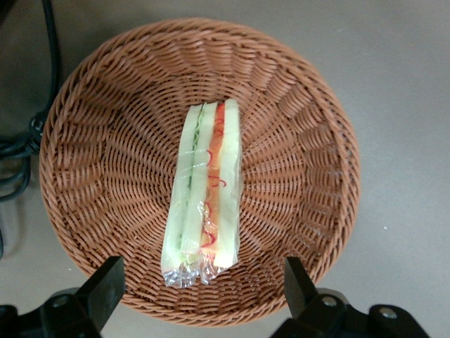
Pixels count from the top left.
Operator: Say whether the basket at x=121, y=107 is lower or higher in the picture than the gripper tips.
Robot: The basket at x=121, y=107 is higher in the picture.
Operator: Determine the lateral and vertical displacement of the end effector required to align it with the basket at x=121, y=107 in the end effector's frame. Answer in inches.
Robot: Aligning the claw with the basket at x=121, y=107 in the gripper's own frame takes 3.7 inches left and 3.9 inches up.
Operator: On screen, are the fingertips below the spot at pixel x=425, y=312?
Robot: No.
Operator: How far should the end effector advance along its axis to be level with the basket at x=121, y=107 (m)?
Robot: Measured along the approach axis, the fingertips are short of the basket at x=121, y=107 by 0.130 meters.
